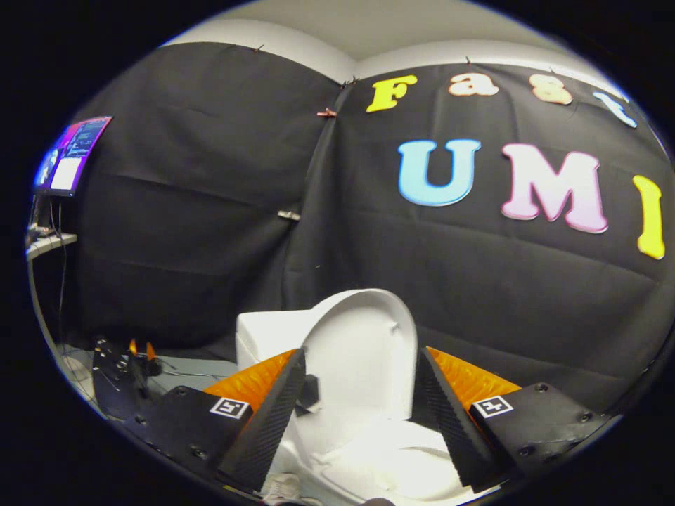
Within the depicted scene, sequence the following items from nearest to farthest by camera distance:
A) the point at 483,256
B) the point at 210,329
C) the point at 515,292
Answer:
the point at 515,292
the point at 483,256
the point at 210,329

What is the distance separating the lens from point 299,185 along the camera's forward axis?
1.208 m

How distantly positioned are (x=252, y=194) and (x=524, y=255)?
111.1cm

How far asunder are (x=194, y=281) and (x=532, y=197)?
4.343 ft

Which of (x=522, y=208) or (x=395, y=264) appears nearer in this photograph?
(x=522, y=208)

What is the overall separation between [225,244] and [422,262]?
2.713 feet

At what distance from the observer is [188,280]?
848mm

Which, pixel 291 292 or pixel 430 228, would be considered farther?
pixel 291 292

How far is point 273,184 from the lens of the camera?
3.541ft

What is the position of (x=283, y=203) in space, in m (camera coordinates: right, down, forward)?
(-0.280, -0.291, 1.139)

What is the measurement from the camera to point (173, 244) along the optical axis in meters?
0.780

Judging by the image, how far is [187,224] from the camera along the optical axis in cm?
80.7

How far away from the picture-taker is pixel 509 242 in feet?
1.796

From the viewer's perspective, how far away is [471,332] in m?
0.582

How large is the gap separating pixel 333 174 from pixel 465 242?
873mm

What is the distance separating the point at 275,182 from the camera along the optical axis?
1.086m

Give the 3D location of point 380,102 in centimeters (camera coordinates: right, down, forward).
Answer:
(22.0, -106.4, 110.1)

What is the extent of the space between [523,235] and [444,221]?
0.928 feet

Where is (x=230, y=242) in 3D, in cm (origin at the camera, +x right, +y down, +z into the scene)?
(-48.7, -5.6, 96.4)

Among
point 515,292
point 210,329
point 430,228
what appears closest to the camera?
point 515,292

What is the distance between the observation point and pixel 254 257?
105.4 centimetres

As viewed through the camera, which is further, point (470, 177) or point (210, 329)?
point (210, 329)

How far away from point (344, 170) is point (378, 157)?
0.736 feet
